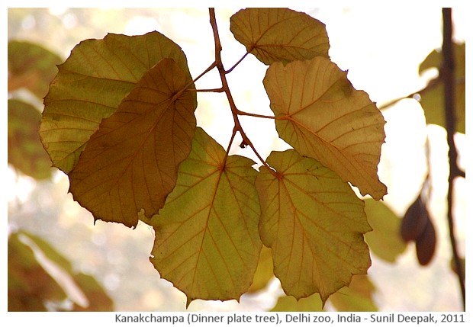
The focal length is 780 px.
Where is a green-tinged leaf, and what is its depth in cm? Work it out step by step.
Location: (209, 224)
Endpoints: (203, 299), (215, 142)
Span in pixels = sqrt((215 - 203)^2 + (299 - 142)^2) = 157 px
Physical span ≈ 23.4 cm
Depth = focal length * physical span / span in pixels = 780 * 23.4 / 157 = 116.3 cm
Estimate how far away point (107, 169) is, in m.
1.06
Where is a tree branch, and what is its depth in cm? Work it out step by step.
Location: (452, 129)
Endpoints: (445, 8), (463, 307)
Span in pixels = sqrt((463 - 445)^2 + (307 - 8)^2) = 300 px
Physical span ≈ 60.4 cm
Depth = focal length * physical span / span in pixels = 780 * 60.4 / 300 = 157.0 cm
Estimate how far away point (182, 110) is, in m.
1.08
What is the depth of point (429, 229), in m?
1.79
